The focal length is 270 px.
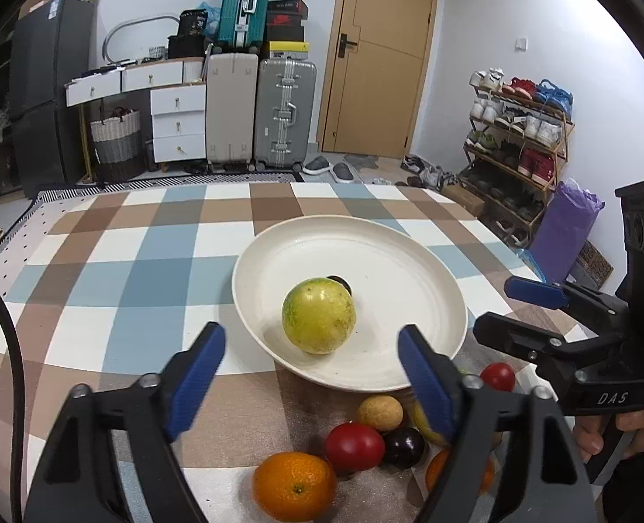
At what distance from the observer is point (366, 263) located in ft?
0.885

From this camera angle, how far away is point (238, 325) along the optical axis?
0.195 m

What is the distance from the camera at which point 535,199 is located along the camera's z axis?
1.162 meters

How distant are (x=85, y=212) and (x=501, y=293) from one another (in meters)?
0.574

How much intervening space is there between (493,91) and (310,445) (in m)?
1.793

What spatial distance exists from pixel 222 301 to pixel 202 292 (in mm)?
22

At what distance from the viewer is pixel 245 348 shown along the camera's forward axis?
0.590 ft

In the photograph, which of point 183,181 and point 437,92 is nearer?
point 183,181

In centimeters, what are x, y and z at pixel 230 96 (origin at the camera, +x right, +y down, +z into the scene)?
(-52.0, -95.2, 127.5)

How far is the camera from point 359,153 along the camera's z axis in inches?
89.48

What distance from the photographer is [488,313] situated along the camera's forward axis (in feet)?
0.431

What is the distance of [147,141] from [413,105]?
7.272ft

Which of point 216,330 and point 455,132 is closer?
point 216,330

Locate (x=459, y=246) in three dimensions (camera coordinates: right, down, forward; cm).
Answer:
(19.2, -1.9, 34.0)

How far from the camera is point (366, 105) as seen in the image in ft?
6.523

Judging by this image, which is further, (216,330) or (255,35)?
(255,35)

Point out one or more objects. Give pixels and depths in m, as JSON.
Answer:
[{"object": "red tomato", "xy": [355, 445], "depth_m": 0.114}, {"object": "white plate", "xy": [406, 286], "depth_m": 0.252}, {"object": "yellow-green guava", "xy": [319, 314], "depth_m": 0.153}]

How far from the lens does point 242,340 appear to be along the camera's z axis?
0.607 feet
